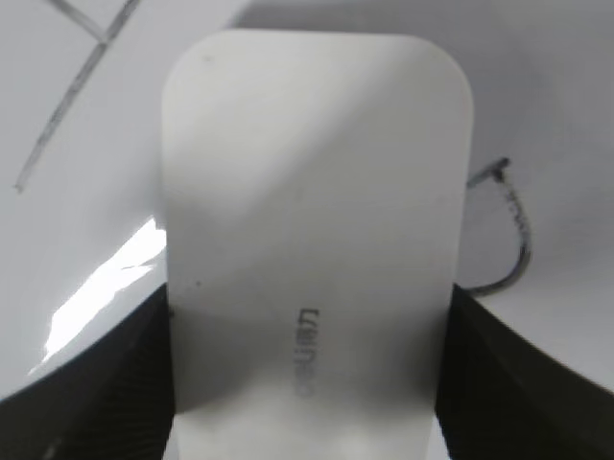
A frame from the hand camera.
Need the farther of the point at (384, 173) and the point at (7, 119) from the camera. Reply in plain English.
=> the point at (7, 119)
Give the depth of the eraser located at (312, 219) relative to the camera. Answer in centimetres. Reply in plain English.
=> It's roughly 9.5 cm from the lens.
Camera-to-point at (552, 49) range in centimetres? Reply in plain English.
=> The depth is 12.4 cm.
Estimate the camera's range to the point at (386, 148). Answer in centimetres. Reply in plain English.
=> About 9.2 cm from the camera.
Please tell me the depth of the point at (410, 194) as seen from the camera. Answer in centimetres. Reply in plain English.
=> Close to 9.4 cm.
